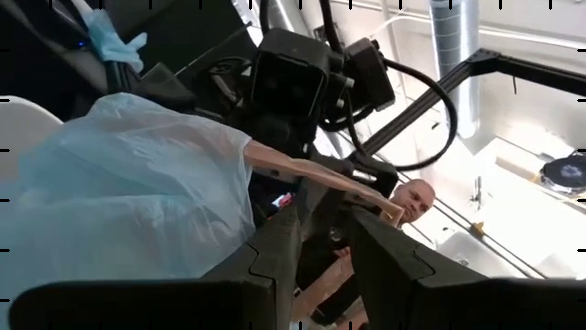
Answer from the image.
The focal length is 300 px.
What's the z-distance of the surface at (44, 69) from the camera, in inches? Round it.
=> 28 inches
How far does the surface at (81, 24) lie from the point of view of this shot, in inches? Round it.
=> 31 inches
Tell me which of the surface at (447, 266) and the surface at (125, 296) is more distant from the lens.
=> the surface at (447, 266)
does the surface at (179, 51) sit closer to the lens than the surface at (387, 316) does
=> no
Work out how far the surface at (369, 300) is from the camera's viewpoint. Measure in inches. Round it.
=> 3 inches
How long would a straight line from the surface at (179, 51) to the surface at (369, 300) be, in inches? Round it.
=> 100 inches
